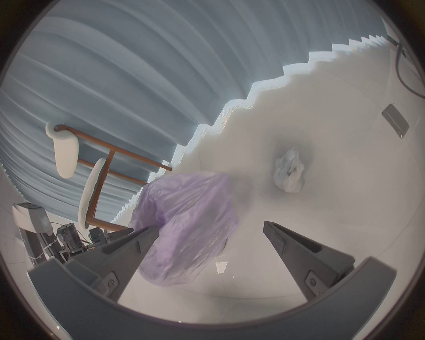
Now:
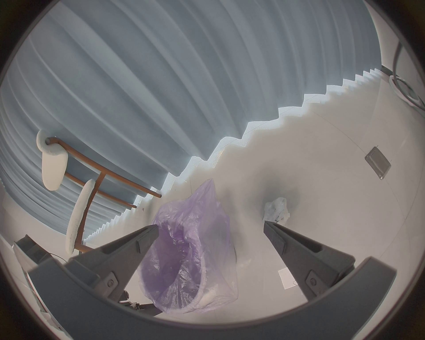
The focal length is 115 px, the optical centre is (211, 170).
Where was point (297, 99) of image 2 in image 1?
[301, 56]
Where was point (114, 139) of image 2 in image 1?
[120, 117]
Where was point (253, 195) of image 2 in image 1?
[262, 153]
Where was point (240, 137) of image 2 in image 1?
[244, 98]
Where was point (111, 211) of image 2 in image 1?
[127, 191]
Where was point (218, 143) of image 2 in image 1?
[223, 107]
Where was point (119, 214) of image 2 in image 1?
[136, 193]
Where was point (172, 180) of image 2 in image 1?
[182, 152]
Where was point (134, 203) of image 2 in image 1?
[148, 181]
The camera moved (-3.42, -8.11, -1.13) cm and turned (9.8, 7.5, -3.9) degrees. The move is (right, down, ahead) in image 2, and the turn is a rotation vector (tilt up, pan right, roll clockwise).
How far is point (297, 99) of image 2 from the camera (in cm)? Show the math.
Same point in image 1: (301, 56)
Lens distortion: too large to triangulate
Estimated depth ≈ 47.5 cm
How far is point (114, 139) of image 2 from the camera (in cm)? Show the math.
Same point in image 1: (120, 117)
Lens distortion: too large to triangulate
Estimated depth ≈ 46.9 cm
